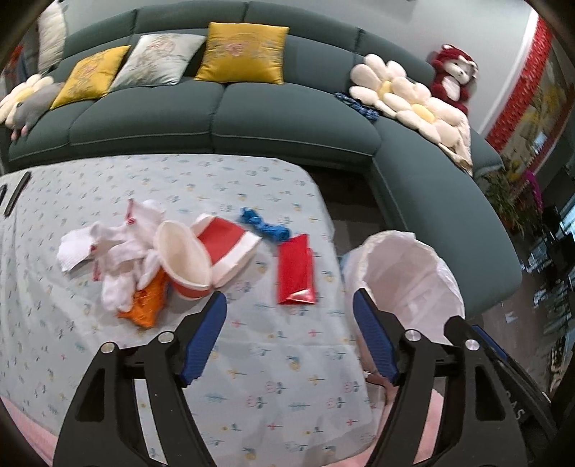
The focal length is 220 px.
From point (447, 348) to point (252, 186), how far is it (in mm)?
381

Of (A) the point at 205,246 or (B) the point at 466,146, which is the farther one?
(B) the point at 466,146

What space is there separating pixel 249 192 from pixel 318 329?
0.257 meters

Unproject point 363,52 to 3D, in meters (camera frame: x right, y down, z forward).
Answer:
(0.479, -1.164, 1.005)

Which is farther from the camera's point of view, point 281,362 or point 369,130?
point 369,130

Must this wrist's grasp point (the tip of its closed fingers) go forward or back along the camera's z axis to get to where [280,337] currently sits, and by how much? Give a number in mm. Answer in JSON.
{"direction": "forward", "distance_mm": 122}

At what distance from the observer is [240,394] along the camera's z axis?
19.9 centimetres

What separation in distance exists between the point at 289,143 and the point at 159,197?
57.9cm

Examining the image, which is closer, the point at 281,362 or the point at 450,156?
the point at 281,362

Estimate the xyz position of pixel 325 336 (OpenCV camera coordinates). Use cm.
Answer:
(4.8, 13.4, 26.3)

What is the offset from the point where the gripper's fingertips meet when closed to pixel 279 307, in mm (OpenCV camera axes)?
(-11, 61, 146)

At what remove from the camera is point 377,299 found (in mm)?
487

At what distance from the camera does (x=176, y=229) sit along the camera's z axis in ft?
0.710

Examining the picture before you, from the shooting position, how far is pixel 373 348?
8.6 centimetres

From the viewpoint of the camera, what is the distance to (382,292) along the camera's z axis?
0.478m

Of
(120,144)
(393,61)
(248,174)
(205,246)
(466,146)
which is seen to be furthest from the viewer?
(393,61)

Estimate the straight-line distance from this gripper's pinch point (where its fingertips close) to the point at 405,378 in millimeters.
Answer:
85

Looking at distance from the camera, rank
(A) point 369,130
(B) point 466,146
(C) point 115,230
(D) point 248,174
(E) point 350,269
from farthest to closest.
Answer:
(B) point 466,146 → (A) point 369,130 → (D) point 248,174 → (E) point 350,269 → (C) point 115,230

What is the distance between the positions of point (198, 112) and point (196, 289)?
0.735 meters

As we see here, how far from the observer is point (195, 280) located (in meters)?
0.193

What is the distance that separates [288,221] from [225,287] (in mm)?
153

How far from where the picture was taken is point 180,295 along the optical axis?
253mm

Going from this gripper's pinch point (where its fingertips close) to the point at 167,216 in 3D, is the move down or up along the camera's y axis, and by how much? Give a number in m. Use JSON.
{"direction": "up", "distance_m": 0.062}

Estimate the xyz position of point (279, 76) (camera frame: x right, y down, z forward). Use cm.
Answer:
(-4.3, -77.7, 89.5)

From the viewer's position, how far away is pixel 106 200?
303 millimetres

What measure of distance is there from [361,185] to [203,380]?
48.76 inches

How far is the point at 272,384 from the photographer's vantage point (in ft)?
0.705
